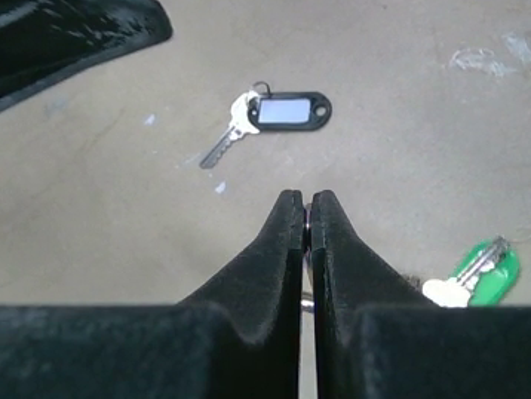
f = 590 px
Taking depth into account, the silver key at pixel column 241, row 128 and the black key tag at pixel column 275, row 110 are 2.3 centimeters apart.
A gripper closing on the black key tag needs an opening of about 2.2 centimeters.
Measured from the camera, the silver key at pixel column 241, row 128 is 33.2 centimeters away.
The black key tag sits 32.6 centimeters from the camera.
